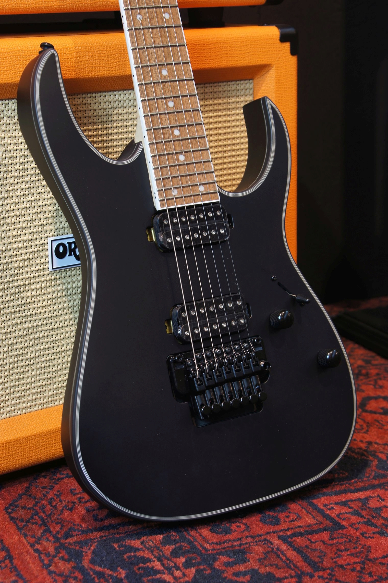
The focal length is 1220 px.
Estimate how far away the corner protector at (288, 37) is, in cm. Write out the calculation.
Edge pixels: (285, 24), (292, 55)
Actual size ≈ 3.6 cm
Size in pixels = √((292 − 285)² + (55 − 24)²) = 32 px
Distance = focal length × actual size / size in pixels = 1220 × 3.6 / 32 = 137.2 cm
